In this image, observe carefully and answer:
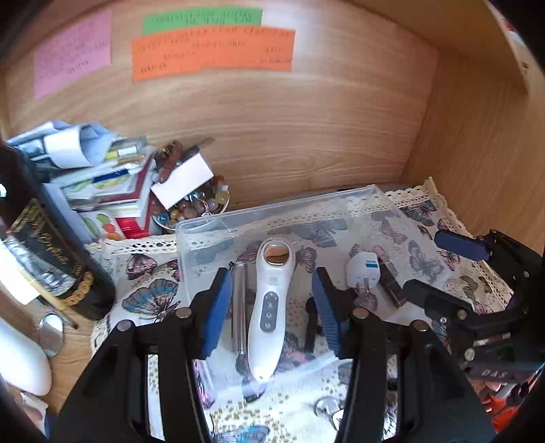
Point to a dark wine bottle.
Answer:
(44, 252)

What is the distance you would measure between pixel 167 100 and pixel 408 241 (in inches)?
16.50

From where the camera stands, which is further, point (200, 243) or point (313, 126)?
point (313, 126)

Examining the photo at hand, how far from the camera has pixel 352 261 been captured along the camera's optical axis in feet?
0.76

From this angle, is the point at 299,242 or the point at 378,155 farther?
the point at 378,155

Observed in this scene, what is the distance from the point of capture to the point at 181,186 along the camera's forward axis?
8.87 inches

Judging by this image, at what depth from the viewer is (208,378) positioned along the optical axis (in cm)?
14.9

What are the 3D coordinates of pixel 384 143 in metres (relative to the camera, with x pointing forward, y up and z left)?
(0.362, 0.156, -0.228)

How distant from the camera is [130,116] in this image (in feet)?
0.68

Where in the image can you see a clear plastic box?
[272, 211]

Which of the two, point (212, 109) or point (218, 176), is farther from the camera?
point (218, 176)

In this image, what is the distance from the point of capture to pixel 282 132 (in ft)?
0.98

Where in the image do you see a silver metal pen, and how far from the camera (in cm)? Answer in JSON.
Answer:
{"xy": [239, 306], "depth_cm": 19.7}

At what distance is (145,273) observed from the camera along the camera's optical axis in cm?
21.1

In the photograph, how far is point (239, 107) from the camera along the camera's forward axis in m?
0.25

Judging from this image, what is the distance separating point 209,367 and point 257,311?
76mm

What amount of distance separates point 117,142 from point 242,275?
0.23m

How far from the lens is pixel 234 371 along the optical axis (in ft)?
0.52

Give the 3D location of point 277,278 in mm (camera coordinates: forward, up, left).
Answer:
(206, -59, -5)

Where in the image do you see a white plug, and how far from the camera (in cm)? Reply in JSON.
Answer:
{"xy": [362, 269], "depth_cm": 21.3}

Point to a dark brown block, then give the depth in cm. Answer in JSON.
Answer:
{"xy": [391, 286], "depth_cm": 22.7}

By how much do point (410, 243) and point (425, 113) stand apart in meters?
0.29
